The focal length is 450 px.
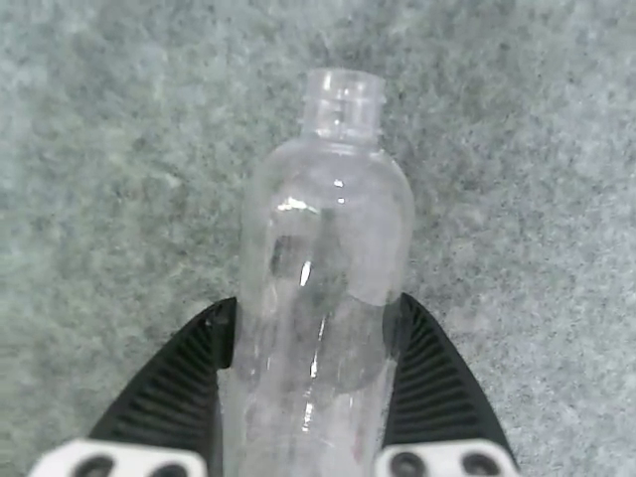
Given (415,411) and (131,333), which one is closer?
(415,411)

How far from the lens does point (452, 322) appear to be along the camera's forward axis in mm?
148

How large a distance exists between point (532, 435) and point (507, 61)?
130 mm

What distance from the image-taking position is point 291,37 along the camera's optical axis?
118mm

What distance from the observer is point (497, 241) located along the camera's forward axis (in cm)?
14.3

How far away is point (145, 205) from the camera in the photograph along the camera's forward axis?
0.398 feet

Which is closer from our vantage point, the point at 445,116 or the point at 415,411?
the point at 415,411

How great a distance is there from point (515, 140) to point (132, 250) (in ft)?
0.38

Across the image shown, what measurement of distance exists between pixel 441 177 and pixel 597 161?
2.08 inches

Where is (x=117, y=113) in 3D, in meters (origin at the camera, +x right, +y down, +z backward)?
(-0.053, -0.032, -0.115)

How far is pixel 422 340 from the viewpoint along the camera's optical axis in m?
0.11

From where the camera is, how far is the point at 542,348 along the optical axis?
0.512ft

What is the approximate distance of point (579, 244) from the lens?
0.15 m

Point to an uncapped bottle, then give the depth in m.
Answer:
[323, 249], 0.121 m

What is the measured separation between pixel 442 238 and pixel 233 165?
6.7 centimetres

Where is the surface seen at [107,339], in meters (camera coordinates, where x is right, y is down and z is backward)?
(-0.062, 0.029, -0.128)

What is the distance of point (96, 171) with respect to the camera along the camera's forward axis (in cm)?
11.7
